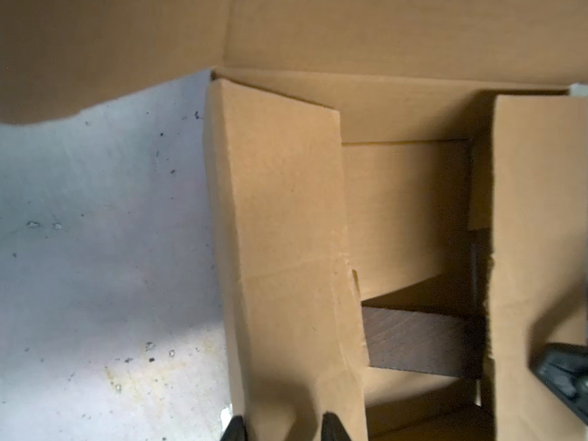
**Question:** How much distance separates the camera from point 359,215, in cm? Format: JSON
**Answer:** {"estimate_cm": 15.6}

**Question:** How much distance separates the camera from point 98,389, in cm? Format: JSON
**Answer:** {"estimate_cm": 12.6}

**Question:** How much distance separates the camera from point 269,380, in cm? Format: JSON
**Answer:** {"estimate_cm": 8.4}

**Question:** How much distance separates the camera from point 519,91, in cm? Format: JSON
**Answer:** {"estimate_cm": 13.3}

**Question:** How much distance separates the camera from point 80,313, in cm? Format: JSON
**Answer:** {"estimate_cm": 12.7}

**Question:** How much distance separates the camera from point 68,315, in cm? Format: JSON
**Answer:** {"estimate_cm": 12.6}

